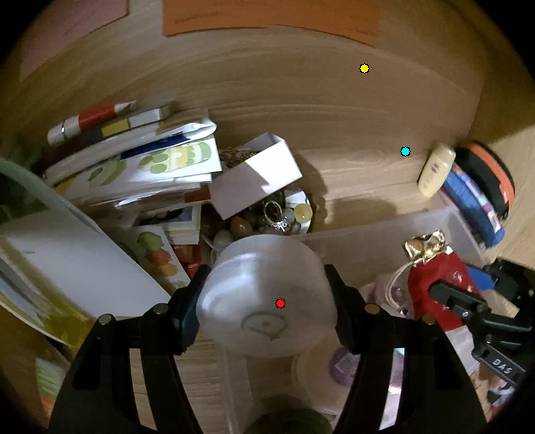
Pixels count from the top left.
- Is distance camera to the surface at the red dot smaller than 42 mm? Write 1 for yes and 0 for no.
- 0
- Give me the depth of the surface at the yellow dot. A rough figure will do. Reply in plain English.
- 159 mm or so.
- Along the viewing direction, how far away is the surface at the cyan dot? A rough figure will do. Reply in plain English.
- Close to 260 mm.
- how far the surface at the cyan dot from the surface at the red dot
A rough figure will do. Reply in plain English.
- Straight line: 315 mm.
